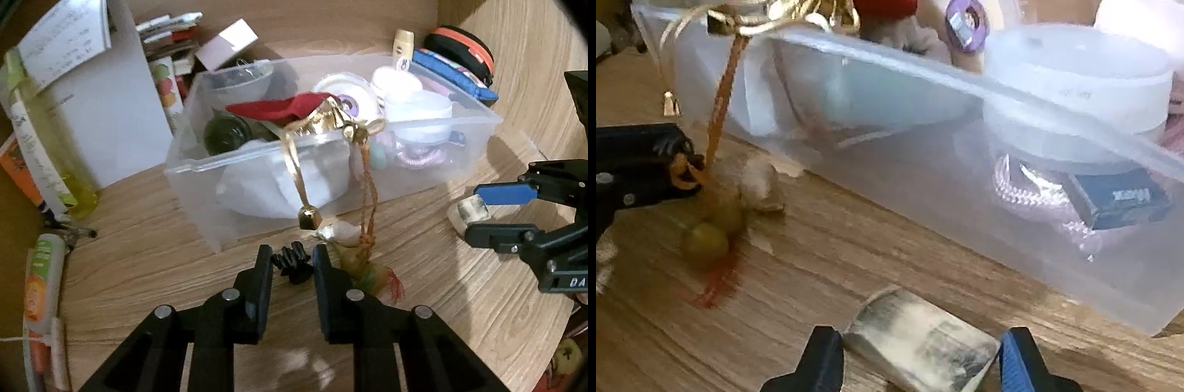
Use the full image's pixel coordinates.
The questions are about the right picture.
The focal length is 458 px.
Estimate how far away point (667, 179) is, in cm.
15.9
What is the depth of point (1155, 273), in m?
0.116
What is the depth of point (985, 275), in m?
0.158
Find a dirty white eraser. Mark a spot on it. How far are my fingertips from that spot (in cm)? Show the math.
Where the fingertips would meet: pixel (921, 354), depth ≈ 12.9 cm
Dirty white eraser: pixel (926, 359), depth ≈ 11.8 cm
Forward = object depth − fingertip depth = 11.8 − 12.9 = -1.1 cm
Right of the fingertips ≈ 0.1 cm
Down from the fingertips ≈ -0.2 cm
Straight-line distance = √(forward² + right² + down²) = √((-1.1)² + 0.1² + (-0.2)²) = 1.1 cm
